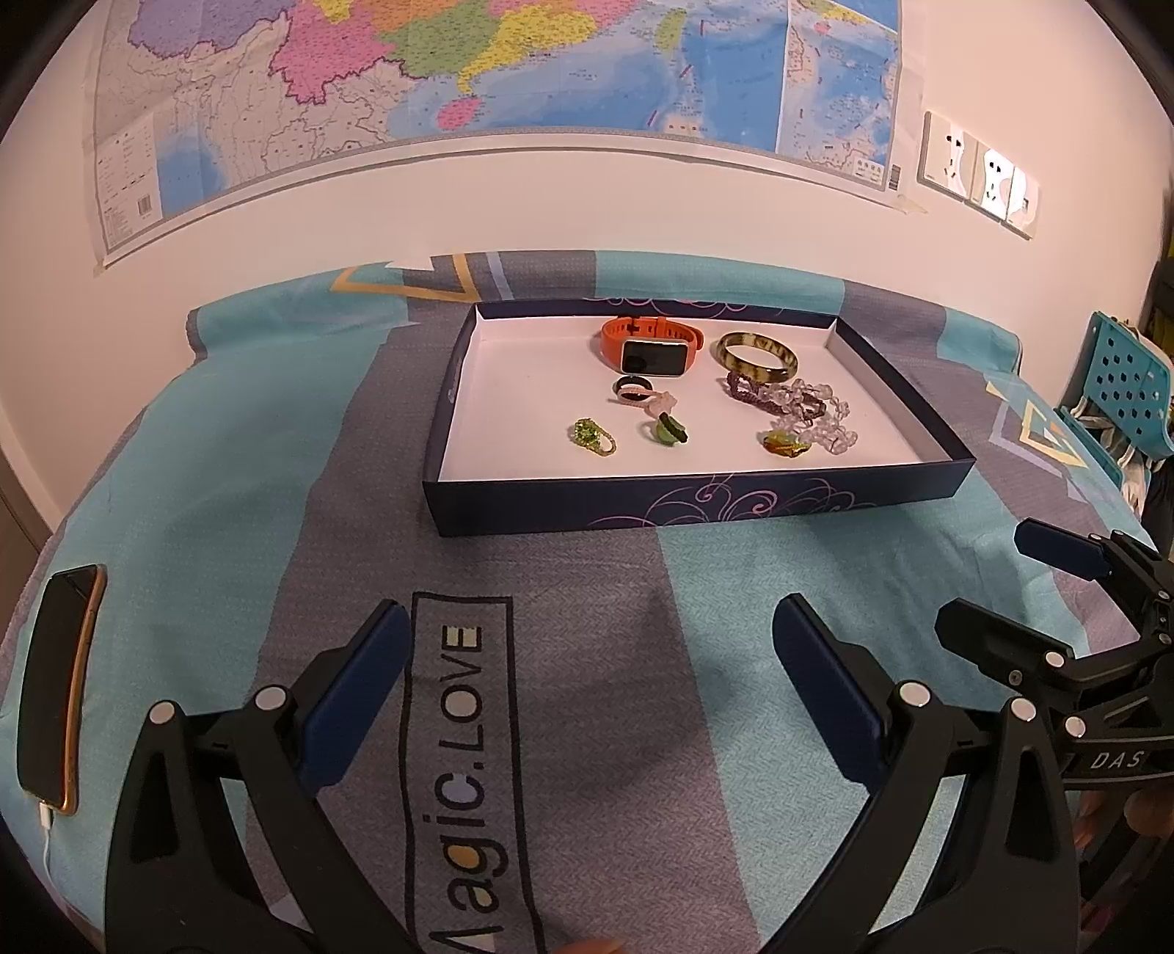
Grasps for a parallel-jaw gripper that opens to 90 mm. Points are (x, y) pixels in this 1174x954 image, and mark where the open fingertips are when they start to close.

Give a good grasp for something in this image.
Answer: [[635, 428], [707, 443]]

